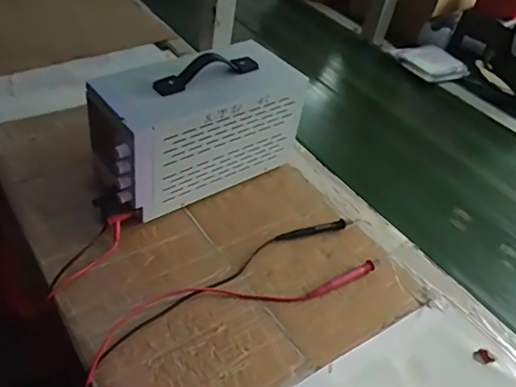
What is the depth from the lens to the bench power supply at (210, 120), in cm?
68.5
